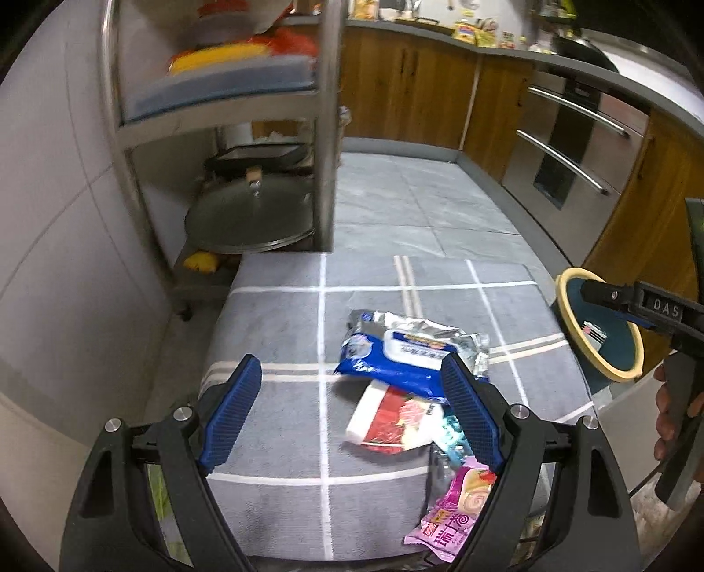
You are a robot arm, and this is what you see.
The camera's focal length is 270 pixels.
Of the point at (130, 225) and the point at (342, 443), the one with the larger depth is the point at (130, 225).
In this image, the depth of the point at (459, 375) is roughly 93 millimetres.
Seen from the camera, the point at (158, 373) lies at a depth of 479 millimetres.
